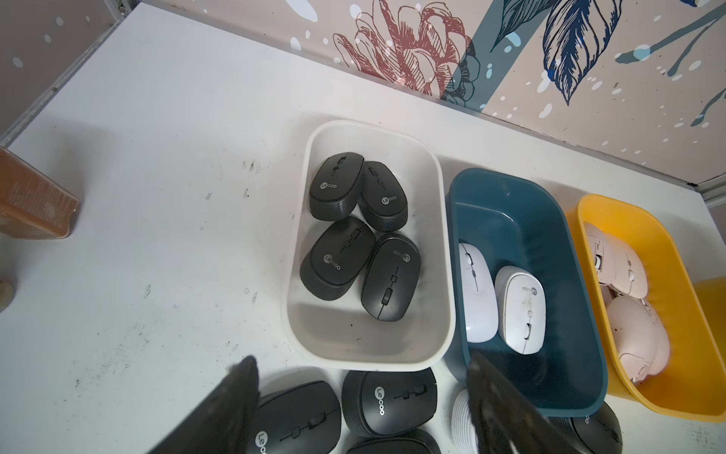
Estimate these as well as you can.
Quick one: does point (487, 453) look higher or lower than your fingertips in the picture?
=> Lower
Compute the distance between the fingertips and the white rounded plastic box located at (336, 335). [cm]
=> Roughly 18.8 centimeters
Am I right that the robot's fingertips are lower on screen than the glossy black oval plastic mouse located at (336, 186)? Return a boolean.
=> True
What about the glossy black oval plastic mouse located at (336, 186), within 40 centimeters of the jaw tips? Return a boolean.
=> True
